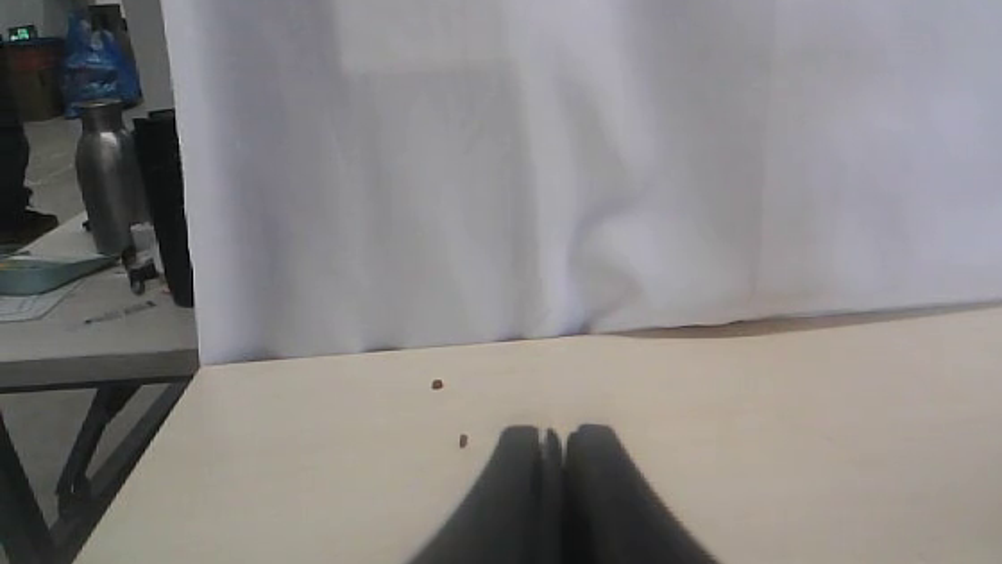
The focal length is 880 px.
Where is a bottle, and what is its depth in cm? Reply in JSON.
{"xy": [104, 151], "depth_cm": 79.5}
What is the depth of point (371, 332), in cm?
61.5
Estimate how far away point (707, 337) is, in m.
0.634
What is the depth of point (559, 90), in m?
0.567
